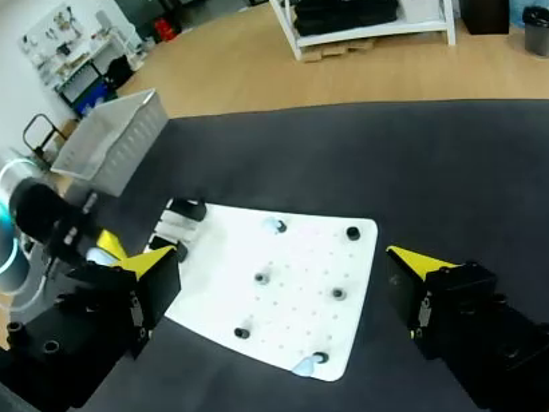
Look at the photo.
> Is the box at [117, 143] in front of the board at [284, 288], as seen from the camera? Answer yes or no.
no
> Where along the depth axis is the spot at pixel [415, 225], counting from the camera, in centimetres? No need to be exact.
25
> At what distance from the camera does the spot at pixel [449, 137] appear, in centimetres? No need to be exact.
28
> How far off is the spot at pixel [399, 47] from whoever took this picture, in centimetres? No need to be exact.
154
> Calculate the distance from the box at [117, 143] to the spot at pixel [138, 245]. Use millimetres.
212
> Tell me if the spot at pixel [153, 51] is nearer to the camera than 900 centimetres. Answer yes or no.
yes
